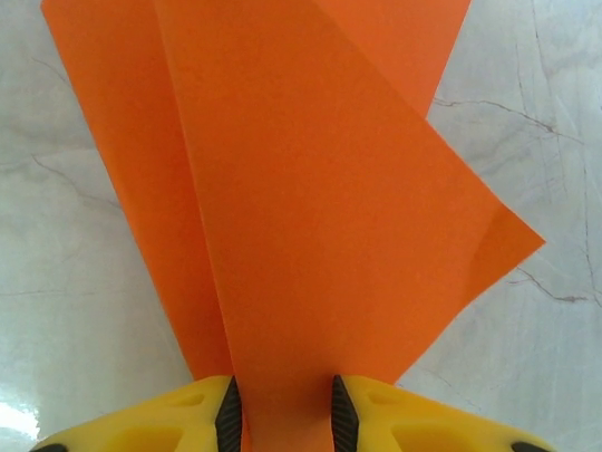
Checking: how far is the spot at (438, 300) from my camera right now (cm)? It's 11.0 centimeters away.
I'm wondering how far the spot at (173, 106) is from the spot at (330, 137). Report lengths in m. Roughly 0.037 meters.
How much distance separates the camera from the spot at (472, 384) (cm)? Approximately 12.9 centimeters.
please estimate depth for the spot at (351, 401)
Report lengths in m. Maybe 0.076 meters.
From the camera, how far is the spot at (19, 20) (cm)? 9.2 centimeters, roughly.
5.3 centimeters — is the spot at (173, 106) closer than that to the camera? no
